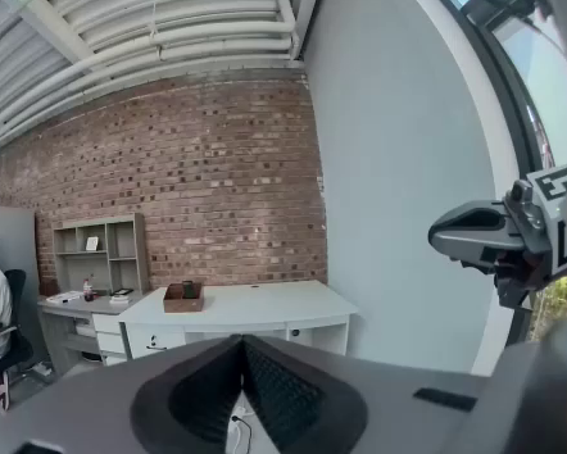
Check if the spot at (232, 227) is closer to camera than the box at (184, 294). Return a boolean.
false
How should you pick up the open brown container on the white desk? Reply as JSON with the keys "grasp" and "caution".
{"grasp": "grip one of its side walls at the rim", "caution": "keep it level so the dark item inside doesn't fall out"}
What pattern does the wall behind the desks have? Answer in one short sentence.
It has rows of reddish-brown bricks with scattered darker ones.
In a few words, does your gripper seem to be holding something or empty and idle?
Empty and idle
